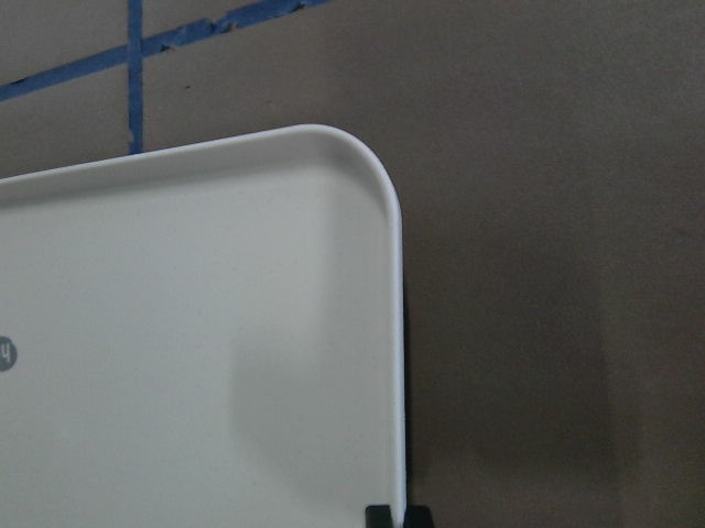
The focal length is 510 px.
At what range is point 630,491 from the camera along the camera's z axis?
159 millimetres

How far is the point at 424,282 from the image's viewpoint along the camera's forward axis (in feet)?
0.624

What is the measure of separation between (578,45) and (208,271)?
16.0cm

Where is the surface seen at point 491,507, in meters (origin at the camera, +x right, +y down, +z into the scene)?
(0.048, 0.085, 0.177)

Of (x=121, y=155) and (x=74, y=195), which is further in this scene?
(x=121, y=155)

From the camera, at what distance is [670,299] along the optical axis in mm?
157

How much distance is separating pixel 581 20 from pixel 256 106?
0.436 feet

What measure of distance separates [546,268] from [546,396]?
1.69 inches

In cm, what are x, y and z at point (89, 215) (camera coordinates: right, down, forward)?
(-12.0, -2.2, 23.2)

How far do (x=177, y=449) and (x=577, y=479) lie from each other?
0.491ft

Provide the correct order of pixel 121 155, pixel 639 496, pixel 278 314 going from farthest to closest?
pixel 121 155
pixel 278 314
pixel 639 496

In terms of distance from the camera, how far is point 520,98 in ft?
0.588

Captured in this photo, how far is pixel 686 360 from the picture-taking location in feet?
0.507

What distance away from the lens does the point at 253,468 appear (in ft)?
0.637

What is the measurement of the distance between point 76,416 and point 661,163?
0.815 feet

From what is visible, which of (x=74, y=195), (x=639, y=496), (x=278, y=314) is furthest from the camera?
(x=74, y=195)

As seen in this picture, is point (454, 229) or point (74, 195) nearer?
point (454, 229)

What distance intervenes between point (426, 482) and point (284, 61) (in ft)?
0.595

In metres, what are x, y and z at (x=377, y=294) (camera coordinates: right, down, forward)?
(0.009, 0.012, 0.187)

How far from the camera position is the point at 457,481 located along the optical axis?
7.17 inches

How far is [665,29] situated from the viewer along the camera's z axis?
161mm

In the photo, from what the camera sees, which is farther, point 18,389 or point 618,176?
point 18,389

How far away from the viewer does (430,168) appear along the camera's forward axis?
0.192m
